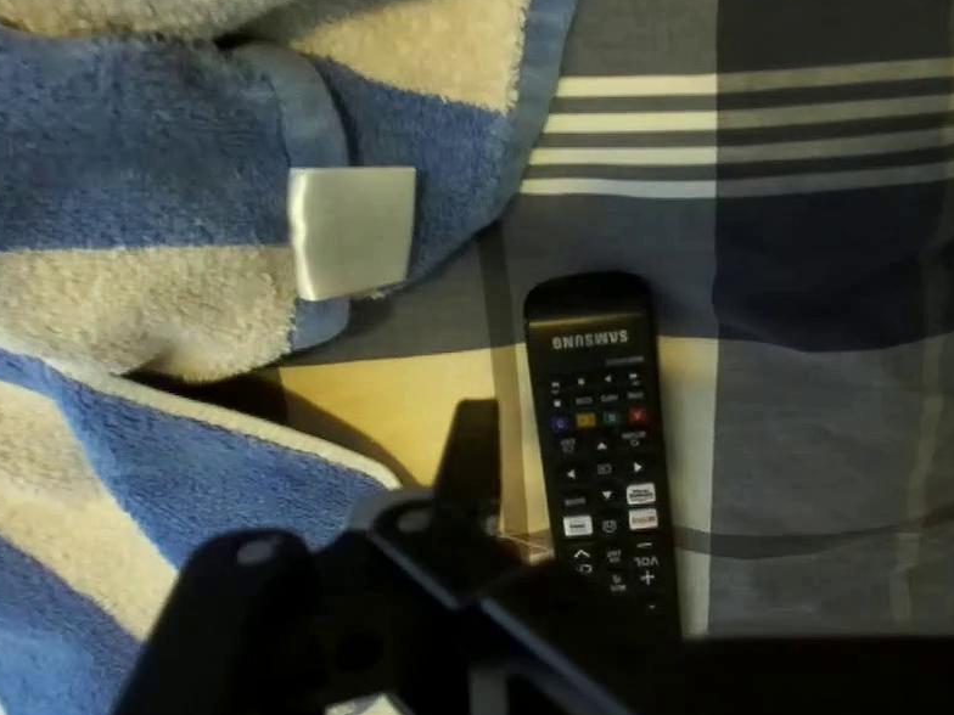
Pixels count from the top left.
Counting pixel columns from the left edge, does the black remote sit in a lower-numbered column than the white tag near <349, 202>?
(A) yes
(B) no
B
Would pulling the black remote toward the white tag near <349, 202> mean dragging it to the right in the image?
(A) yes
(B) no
B
